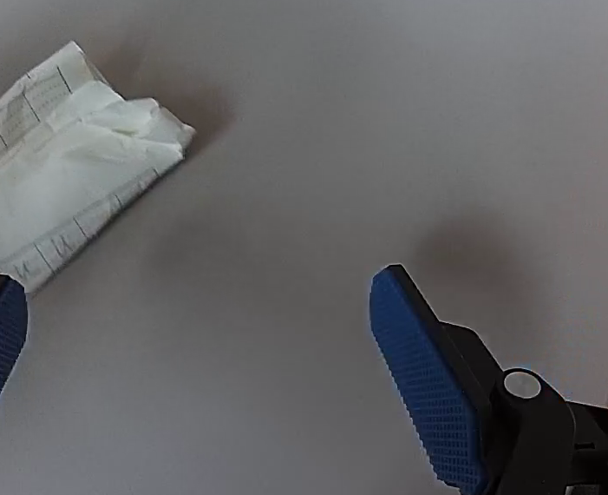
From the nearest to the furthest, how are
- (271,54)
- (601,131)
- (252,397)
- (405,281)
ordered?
(405,281) < (252,397) < (601,131) < (271,54)

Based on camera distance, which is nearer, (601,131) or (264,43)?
(601,131)

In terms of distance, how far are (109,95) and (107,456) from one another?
0.11 m

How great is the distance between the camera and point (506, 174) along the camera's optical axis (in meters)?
0.16

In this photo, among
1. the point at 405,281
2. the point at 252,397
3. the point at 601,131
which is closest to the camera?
the point at 405,281

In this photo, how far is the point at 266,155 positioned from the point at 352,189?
0.098ft

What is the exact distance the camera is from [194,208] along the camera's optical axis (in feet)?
0.53

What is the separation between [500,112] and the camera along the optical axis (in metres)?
0.17

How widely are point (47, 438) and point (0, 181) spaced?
7.7cm

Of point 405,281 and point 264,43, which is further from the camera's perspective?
point 264,43

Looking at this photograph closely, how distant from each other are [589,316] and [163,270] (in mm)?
126

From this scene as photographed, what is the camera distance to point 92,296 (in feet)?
0.49

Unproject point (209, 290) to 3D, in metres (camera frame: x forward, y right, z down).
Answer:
(0.149, -0.026, 0.012)

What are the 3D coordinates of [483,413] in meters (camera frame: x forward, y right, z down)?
(0.081, 0.030, 0.028)

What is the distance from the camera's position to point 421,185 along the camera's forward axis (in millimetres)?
161

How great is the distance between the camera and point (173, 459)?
129 mm

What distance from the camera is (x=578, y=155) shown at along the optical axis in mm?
161

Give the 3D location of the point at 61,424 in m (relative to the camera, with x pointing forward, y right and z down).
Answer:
(0.133, -0.064, 0.052)

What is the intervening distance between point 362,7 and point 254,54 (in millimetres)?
49

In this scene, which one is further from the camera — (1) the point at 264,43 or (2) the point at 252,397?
(1) the point at 264,43

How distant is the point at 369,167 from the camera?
16.4cm

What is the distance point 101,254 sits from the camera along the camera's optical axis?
15.5cm

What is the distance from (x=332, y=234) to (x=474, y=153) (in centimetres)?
5.4
